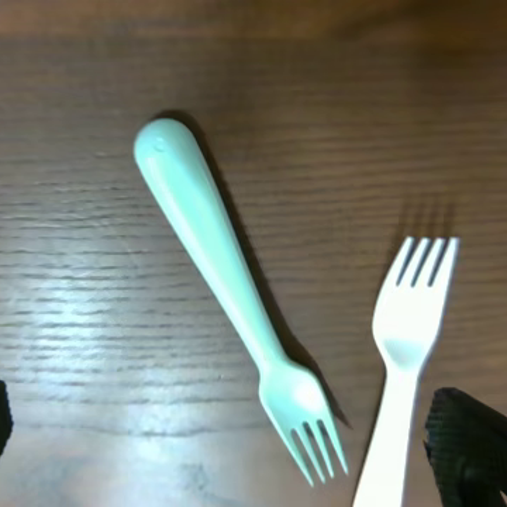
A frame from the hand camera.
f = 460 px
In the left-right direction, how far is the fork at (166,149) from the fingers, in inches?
Left by 0.7 in
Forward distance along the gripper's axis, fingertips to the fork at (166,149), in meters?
0.089 m
